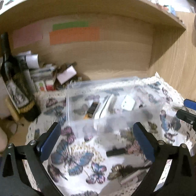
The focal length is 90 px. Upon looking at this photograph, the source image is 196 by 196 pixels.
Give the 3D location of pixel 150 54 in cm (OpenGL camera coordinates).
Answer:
(31.4, 25.6, -43.7)

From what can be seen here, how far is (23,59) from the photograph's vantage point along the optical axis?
19.0 cm

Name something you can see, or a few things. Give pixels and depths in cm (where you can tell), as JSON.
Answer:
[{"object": "small white block", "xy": [128, 104], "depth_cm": 27.3}, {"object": "clear plastic bin", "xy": [70, 96]}, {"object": "black-and-gold tube", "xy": [91, 109], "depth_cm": 27.9}, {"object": "butterfly-print cloth", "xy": [73, 157], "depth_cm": 17.1}, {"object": "dark wine bottle", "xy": [15, 84]}]

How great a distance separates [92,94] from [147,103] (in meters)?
0.208

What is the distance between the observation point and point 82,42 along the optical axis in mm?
331

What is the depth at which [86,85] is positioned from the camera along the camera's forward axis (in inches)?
12.08

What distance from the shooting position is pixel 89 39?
0.328 meters

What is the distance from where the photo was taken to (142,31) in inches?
13.51

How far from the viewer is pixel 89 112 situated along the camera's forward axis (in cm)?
26.8

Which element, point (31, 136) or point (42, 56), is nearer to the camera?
point (31, 136)

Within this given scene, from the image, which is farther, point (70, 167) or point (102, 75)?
point (102, 75)

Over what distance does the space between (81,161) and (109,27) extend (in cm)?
47.2

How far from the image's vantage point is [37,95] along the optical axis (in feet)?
0.883

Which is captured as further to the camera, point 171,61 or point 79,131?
point 171,61

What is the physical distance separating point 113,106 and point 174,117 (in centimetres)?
22.8

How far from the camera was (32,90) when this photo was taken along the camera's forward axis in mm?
252

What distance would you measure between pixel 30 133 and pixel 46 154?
220mm

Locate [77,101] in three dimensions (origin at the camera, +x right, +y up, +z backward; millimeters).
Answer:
(-73, -13, -326)
